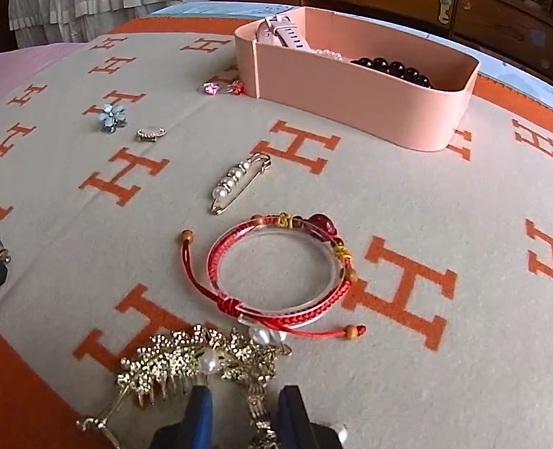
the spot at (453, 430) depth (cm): 11.0
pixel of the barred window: No barred window in this image
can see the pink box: Yep
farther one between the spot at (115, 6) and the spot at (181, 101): spot at (115, 6)
